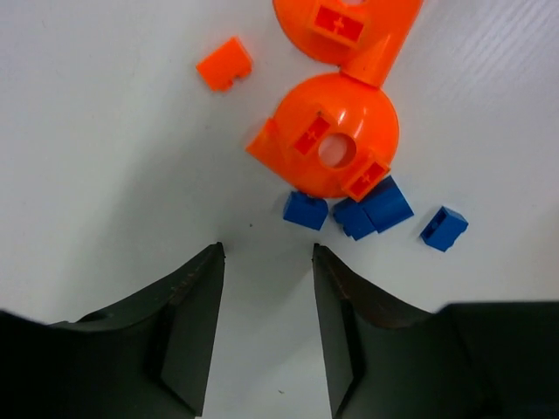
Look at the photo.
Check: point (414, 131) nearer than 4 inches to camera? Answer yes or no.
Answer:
No.
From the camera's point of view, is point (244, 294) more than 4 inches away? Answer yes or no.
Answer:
Yes.
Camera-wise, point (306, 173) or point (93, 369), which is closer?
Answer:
Point (93, 369).
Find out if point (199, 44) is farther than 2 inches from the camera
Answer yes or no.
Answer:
Yes.
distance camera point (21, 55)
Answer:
Approximately 4.6 inches.
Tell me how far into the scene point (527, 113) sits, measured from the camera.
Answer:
Approximately 4.7 inches.
